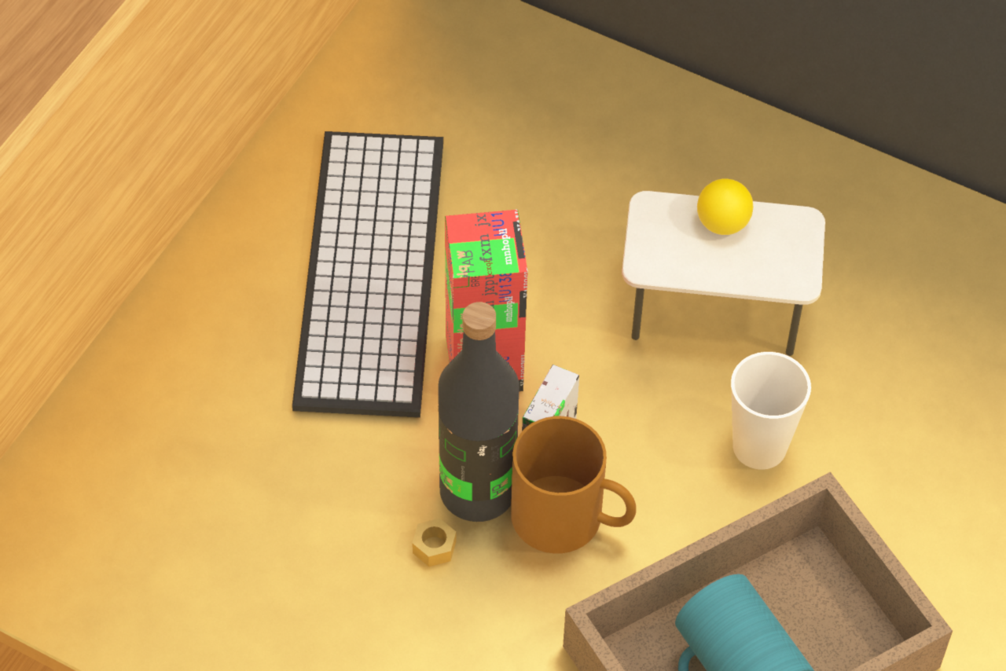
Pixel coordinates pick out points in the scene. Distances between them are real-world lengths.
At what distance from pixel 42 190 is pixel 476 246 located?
16.27 inches

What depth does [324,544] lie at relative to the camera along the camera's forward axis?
2.477 m

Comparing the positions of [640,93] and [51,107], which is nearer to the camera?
[51,107]

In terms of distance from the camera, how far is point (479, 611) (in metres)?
2.437

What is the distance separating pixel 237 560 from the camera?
246.5 centimetres

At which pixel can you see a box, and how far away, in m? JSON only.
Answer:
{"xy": [487, 278], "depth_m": 2.411}

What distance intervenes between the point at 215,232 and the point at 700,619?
0.711m

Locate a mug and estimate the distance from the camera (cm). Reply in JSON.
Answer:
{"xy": [562, 469], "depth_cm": 250.9}

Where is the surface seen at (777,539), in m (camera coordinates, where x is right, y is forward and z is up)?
(0.268, 2.464, -0.199)

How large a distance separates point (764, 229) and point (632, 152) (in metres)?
0.249

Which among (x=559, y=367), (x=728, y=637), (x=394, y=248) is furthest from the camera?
(x=394, y=248)

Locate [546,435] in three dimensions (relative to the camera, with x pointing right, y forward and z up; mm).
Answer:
(42, 2455, -97)

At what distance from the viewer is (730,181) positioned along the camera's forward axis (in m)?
2.533

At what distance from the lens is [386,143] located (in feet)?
8.995

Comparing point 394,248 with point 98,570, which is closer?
point 98,570

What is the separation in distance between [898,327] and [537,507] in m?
0.472

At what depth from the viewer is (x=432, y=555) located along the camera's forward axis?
244.8cm

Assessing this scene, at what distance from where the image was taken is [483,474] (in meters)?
2.421

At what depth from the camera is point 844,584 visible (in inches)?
96.68
